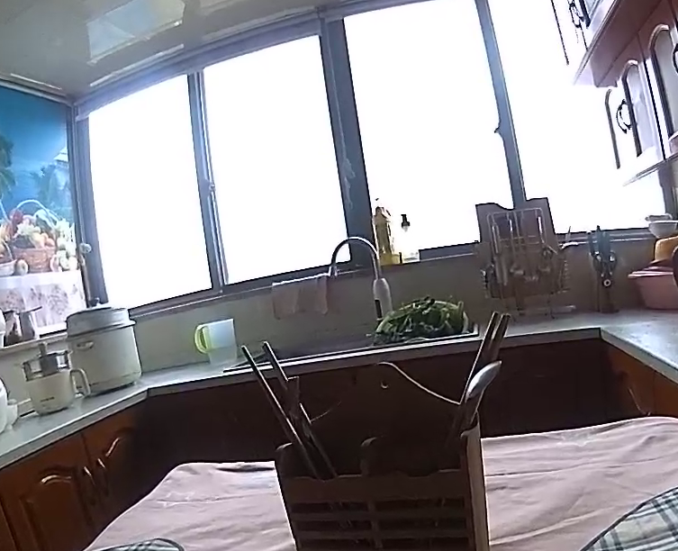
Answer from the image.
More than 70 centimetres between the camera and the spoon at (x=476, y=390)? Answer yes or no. No
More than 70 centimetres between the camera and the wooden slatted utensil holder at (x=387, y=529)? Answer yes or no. No
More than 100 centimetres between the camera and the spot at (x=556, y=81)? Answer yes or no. Yes
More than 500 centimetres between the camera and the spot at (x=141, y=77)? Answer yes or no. No
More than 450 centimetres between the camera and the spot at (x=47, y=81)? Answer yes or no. No
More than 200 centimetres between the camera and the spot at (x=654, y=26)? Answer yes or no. No
